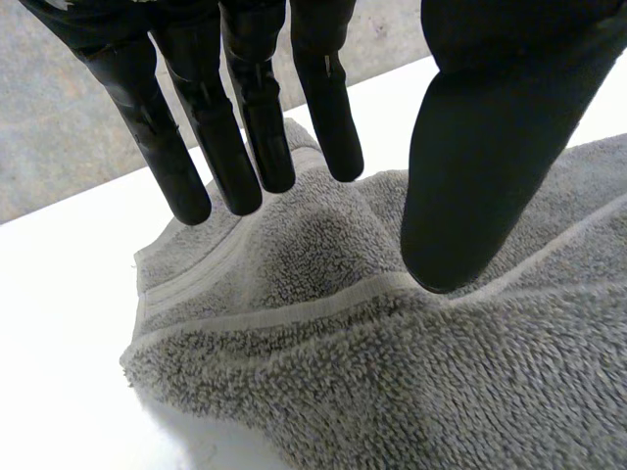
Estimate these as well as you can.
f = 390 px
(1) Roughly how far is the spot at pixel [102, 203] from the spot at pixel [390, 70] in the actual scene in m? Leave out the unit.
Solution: 0.564
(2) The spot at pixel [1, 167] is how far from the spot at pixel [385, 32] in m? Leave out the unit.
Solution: 0.677
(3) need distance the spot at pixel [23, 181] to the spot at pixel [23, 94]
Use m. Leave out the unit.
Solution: 0.130
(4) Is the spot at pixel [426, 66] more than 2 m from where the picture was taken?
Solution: nope
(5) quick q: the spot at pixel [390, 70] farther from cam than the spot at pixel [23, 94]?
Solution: yep
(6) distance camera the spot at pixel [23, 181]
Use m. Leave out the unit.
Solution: 0.588
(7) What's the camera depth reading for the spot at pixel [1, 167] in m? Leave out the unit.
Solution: 0.570
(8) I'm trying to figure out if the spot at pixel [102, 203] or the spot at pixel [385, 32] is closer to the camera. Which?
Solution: spot at pixel [102, 203]
